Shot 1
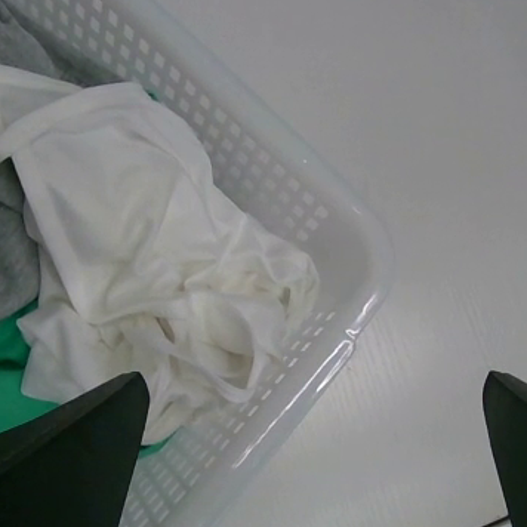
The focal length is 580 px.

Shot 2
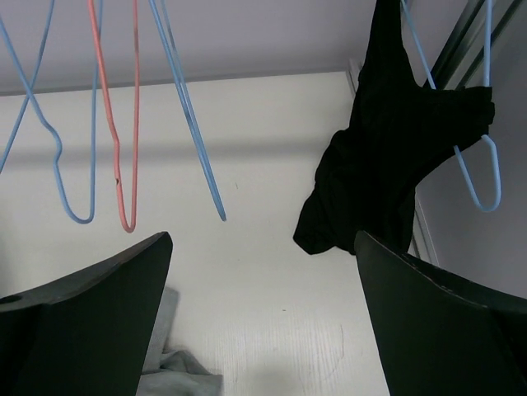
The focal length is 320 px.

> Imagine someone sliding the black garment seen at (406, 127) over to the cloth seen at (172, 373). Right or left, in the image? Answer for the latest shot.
left
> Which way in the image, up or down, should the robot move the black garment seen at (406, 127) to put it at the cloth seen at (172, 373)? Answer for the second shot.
down
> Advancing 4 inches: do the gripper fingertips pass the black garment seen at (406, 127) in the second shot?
no
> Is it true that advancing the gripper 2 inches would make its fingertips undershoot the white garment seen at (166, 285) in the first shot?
yes
